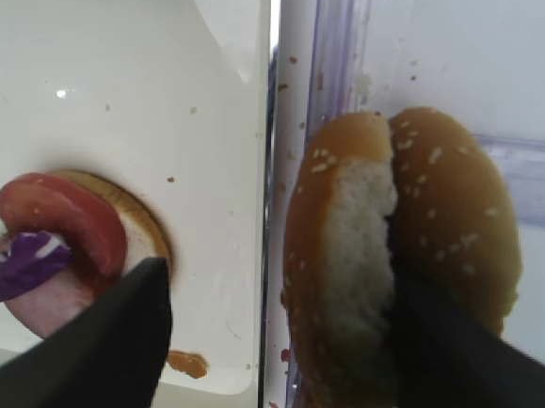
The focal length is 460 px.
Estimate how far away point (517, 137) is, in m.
0.17
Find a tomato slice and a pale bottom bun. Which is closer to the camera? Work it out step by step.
Tomato slice: at (38, 201), depth ~ 19.1 cm
Pale bottom bun: at (339, 290), depth ~ 9.5 cm
Compare the depths: 9.5 < 19.1
Closer: pale bottom bun
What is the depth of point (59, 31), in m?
0.18
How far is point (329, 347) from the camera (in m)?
0.10
